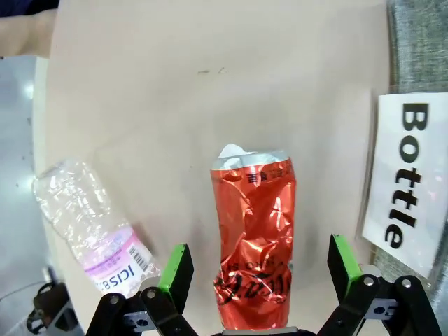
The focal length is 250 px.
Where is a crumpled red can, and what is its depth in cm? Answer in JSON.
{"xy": [253, 232], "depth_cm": 14.7}
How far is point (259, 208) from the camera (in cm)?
14.4
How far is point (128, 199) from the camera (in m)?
0.206
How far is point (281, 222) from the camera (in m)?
0.151
